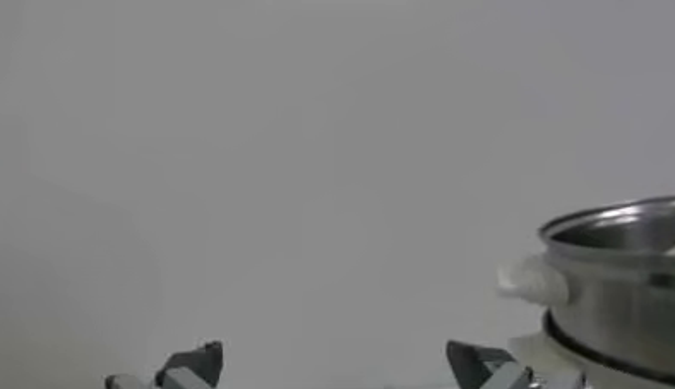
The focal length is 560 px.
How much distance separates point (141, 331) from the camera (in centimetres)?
70.4

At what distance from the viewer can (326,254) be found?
0.691 m

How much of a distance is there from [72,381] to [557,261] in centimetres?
63.2

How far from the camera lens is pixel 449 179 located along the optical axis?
0.681 m

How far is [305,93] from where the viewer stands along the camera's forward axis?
676mm

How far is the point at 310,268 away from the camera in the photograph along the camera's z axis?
69.3 centimetres

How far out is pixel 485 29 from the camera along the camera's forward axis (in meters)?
0.665

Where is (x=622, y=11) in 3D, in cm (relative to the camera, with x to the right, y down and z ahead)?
(32.2, -20.6, 66.0)

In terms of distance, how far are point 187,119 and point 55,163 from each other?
179mm

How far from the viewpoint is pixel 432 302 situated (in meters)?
0.693

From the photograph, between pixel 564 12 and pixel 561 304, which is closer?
pixel 561 304

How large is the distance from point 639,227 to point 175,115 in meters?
0.509

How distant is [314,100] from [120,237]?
29.7 cm

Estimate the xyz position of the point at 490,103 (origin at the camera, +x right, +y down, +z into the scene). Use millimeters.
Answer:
(178, -105, 672)

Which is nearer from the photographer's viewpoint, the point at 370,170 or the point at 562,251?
the point at 562,251

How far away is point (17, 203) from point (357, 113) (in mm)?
444

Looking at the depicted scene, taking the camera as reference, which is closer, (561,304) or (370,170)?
(561,304)

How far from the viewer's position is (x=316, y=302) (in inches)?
27.42

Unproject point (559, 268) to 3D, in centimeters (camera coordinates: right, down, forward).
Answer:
(14.3, 4.8, 37.1)

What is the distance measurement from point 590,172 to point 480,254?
0.158 m

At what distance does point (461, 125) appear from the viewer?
0.676 metres
